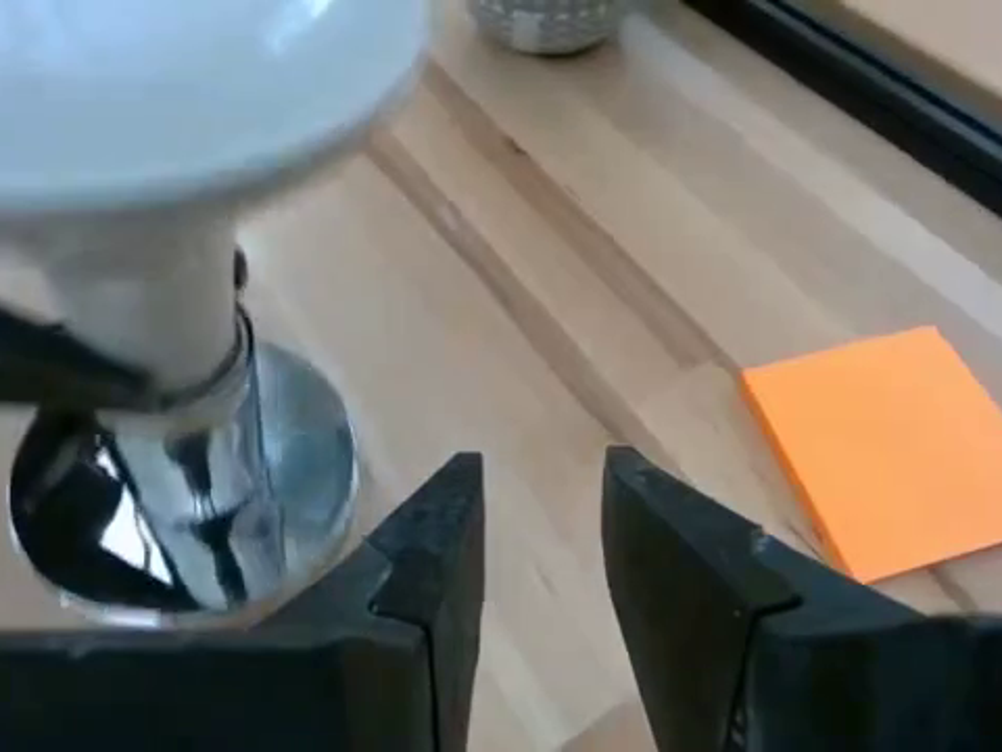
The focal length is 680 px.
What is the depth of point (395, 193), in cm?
29.8
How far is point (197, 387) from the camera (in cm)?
15.0
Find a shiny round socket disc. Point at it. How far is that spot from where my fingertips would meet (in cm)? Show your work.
Where the fingertips would meet: pixel (541, 493), depth ≈ 10.9 cm
Shiny round socket disc: pixel (178, 525), depth ≈ 20.8 cm
Forward = object depth − fingertip depth = 20.8 − 10.9 = 9.9 cm
Right of the fingertips ≈ -10.2 cm
Down from the fingertips ≈ 2.7 cm
Distance = √(forward² + right² + down²) = √(9.9² + (-10.2)² + 2.7²) = 14.5 cm
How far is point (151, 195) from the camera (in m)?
0.089
